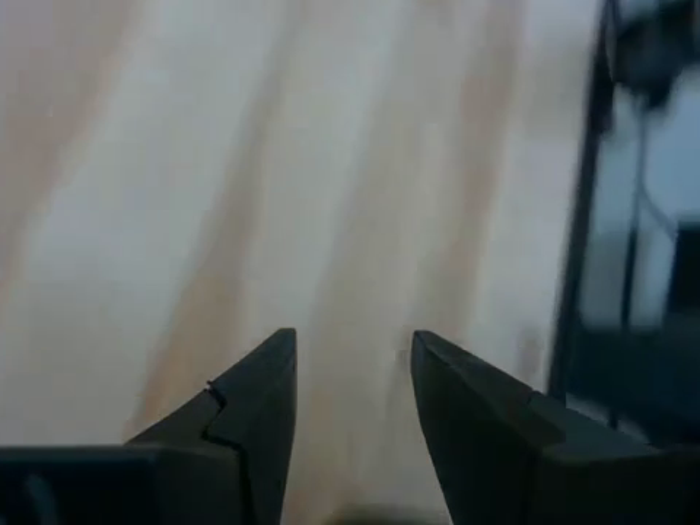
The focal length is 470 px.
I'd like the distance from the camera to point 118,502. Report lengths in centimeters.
3.4
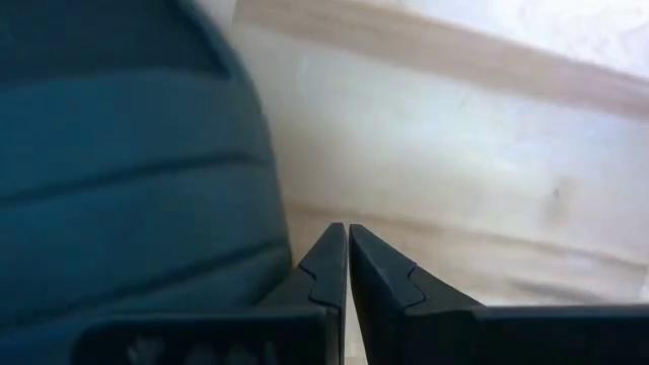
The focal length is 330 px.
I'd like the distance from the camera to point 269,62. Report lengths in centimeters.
11.8
